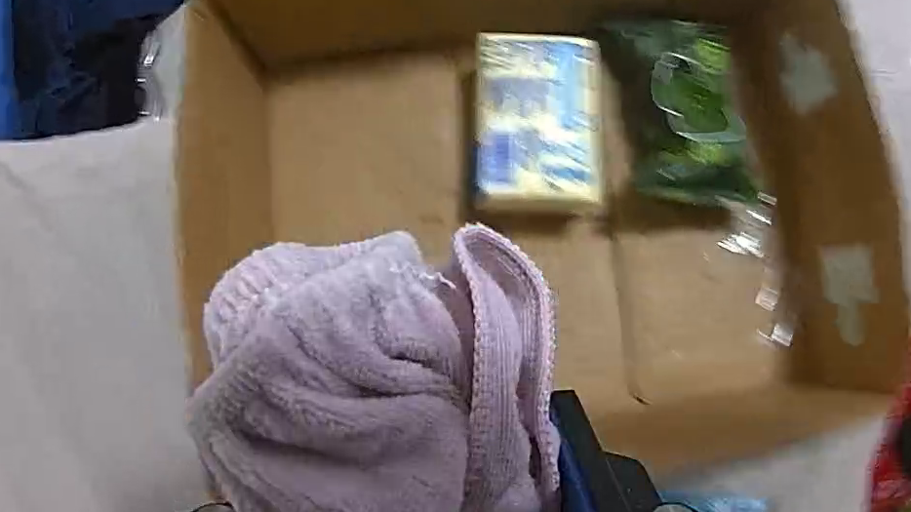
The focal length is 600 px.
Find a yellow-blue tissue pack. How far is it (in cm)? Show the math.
Pixel: (535, 116)
Opposite edges: (476, 123), (601, 125)
Apparent size = sqrt((601 - 476)^2 + (125 - 123)^2) = 125 px
Actual size: about 6.6 cm
Depth = focal length * actual size / apparent size = 600 * 6.6 / 125 = 31.7 cm
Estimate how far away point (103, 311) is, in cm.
34.4
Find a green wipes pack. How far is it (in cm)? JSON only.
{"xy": [688, 111], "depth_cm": 29.8}
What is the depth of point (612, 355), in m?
0.322
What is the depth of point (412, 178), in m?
0.347
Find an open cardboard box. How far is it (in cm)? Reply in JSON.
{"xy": [230, 132], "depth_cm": 30.0}
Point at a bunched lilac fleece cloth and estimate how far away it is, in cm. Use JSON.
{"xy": [375, 396], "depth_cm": 8.5}
